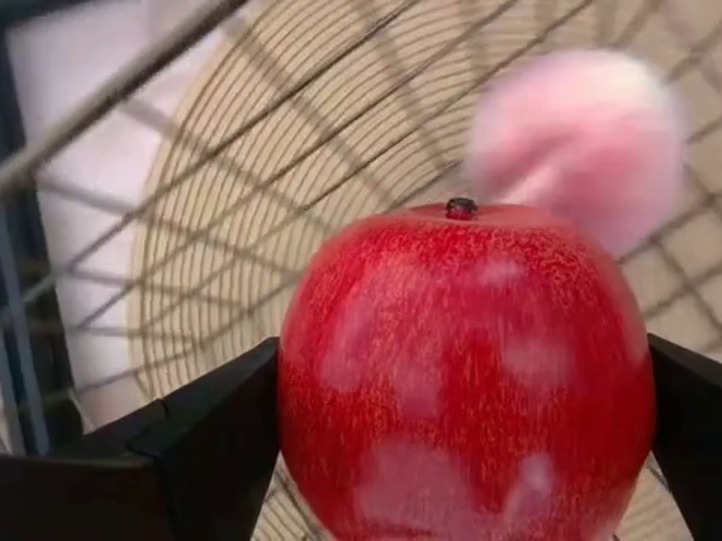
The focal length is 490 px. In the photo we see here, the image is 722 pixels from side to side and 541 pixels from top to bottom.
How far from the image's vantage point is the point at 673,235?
0.639ft

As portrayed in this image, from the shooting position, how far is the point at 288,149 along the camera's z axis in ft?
0.772

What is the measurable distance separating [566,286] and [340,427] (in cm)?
4.3

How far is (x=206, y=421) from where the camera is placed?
0.072 meters

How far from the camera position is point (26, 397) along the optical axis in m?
0.239

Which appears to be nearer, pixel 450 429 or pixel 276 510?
pixel 450 429

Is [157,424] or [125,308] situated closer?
[157,424]

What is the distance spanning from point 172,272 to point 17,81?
131 millimetres

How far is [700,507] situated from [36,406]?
0.254 meters

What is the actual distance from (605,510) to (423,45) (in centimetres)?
20.5

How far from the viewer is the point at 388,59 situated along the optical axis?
0.225 m

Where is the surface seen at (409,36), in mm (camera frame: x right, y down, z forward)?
(23, -108, 223)

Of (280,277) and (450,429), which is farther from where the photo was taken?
(280,277)

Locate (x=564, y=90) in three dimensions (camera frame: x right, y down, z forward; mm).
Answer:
(59, -52, 137)

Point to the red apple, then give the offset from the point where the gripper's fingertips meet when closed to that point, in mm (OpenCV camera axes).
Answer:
(467, 377), offset (-5, -4, -36)

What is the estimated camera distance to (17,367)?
0.242m

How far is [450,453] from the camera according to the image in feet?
0.235

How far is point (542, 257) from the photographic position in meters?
0.078
